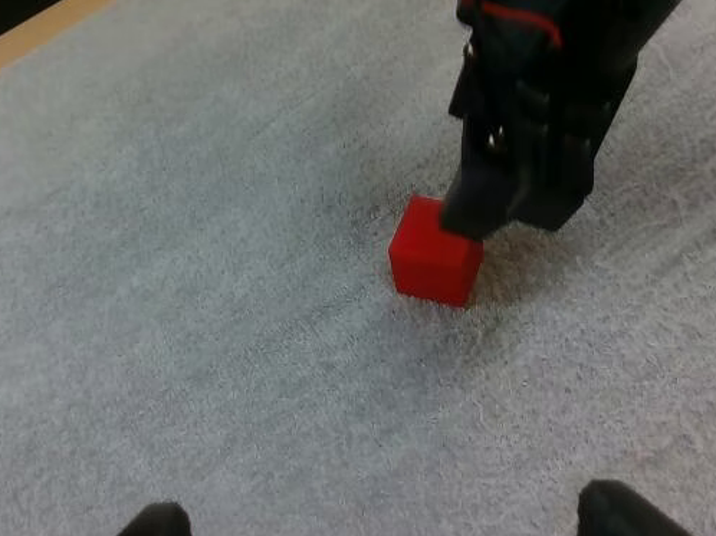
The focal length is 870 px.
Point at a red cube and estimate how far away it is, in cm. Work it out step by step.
Position in the image: (433, 260)
Edge pixels: (394, 237), (478, 268)
Size in pixels = √((478 - 394)² + (268 - 237)²) = 90 px
Physical size ≈ 4.8 cm
Depth = focal length × physical size / size in pixels = 870 × 4.8 / 90 = 46.4 cm
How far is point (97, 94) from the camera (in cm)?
60.7
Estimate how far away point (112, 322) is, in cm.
49.8
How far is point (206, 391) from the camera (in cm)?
46.4
